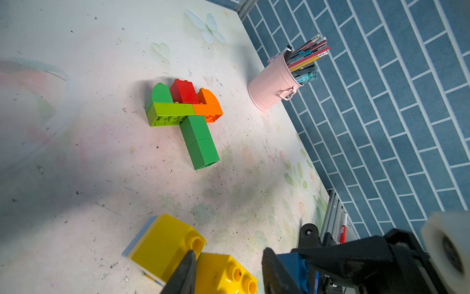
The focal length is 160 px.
Q1. Can you tell how far the green brick located at (203, 151) is from the camera, in centimetres?
A1. Roughly 25.8 centimeters.

Q2. Along the gripper frame's vertical axis, how far is the pink cup from where the gripper points, in centimetres?
A2. Moving 5.6 centimeters up aligns it.

Q3. The pink cup, left or right of the fingertips, and how much, in centimetres?
A3. Close to 11.4 centimeters right.

